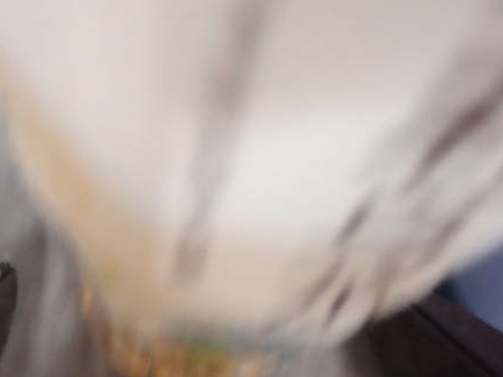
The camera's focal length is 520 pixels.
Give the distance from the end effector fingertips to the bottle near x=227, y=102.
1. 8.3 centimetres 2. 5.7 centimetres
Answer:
1.
